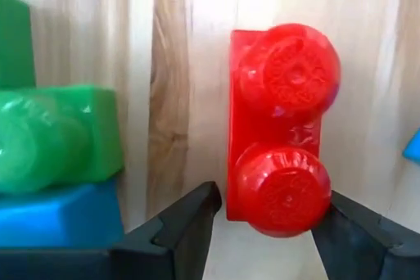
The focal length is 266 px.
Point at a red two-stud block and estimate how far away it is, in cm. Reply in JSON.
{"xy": [282, 135], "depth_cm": 8.1}
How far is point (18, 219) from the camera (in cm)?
6.2
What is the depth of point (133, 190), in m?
0.102
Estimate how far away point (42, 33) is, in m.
0.091
